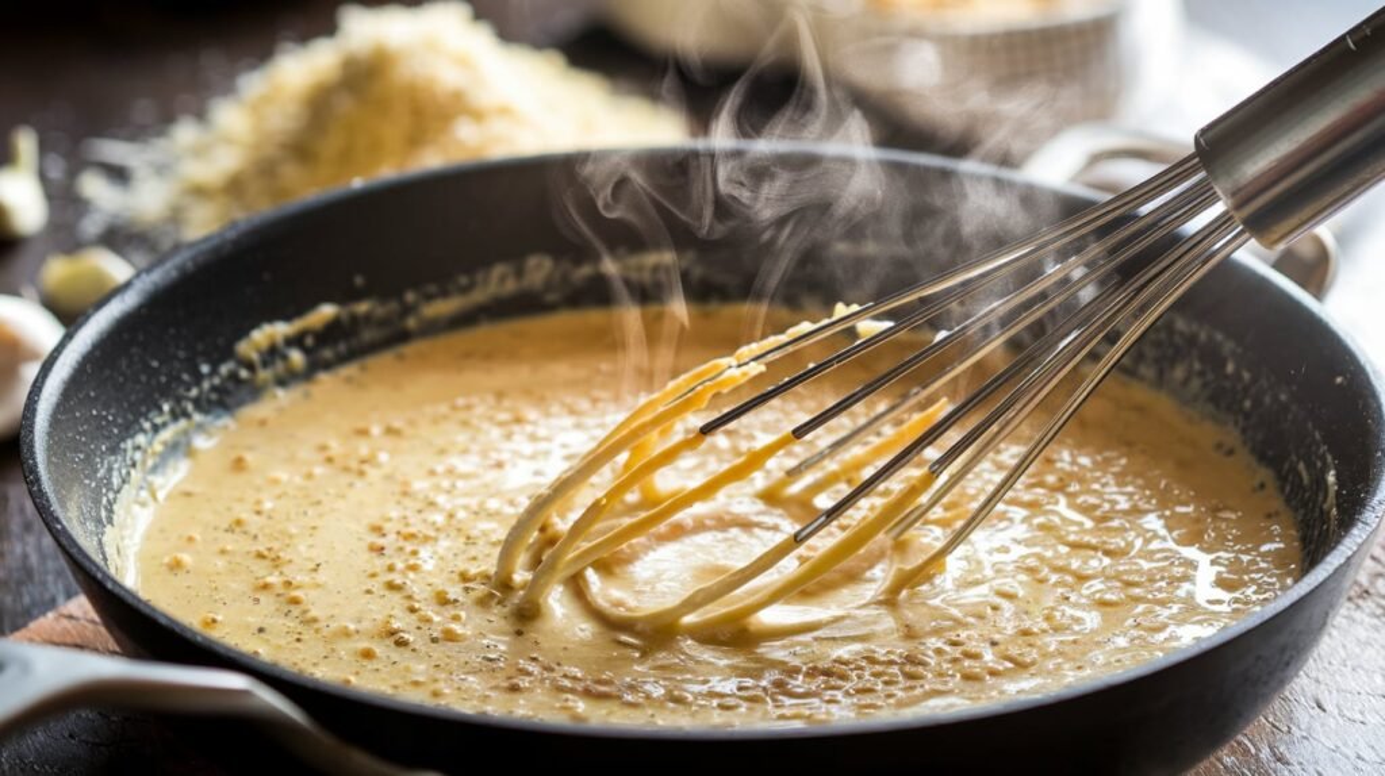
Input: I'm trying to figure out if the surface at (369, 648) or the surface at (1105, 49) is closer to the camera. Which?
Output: the surface at (369, 648)
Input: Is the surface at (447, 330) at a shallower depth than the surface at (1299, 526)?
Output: no
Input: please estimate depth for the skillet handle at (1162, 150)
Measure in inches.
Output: 22.8 in
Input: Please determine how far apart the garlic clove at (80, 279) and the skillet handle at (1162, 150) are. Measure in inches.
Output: 11.1 in
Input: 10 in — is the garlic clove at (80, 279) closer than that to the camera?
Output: no
